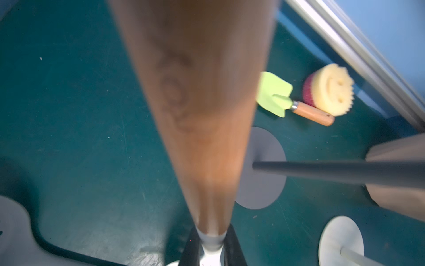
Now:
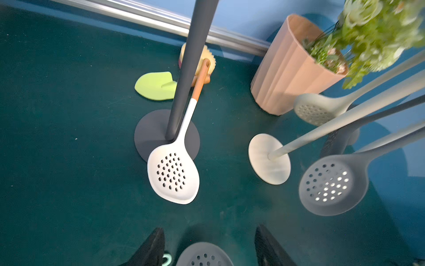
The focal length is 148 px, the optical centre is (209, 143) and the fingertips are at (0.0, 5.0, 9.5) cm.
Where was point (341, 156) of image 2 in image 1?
out of view
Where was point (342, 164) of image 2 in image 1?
out of view
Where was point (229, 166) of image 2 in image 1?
[296, 235]
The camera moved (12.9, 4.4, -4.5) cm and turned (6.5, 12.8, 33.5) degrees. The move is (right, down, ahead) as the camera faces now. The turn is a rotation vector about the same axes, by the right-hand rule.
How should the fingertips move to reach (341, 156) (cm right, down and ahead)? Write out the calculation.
In image 1: out of view, so can't triangulate
Depth ≈ 23.1 cm
Right of the camera ≈ 20.6 cm
Down from the camera ≈ 1.7 cm
From the fingertips = (right, down, depth) - fingertips = (20.6, 1.7, 23.1) - (0.0, 5.0, 9.5) = (20.6, -3.3, 13.6) cm
Is that point where the fingertips would close? no
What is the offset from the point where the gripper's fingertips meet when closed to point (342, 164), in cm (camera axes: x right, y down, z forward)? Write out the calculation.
In image 1: out of view, so can't triangulate
Depth ≈ 23.4 cm
Right of the camera ≈ 21.0 cm
Down from the camera ≈ 2.9 cm
From the fingertips = (right, down, depth) - fingertips = (21.0, 2.9, 23.4) - (0.0, 5.0, 9.5) = (21.0, -2.1, 13.9) cm
Is that point where the fingertips would close? no
